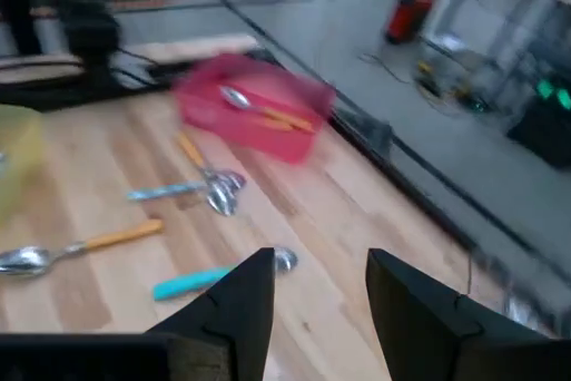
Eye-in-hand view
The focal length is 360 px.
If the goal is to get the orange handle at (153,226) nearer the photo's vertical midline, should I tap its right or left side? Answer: left
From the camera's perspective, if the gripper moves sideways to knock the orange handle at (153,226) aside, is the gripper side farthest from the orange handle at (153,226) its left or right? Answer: right
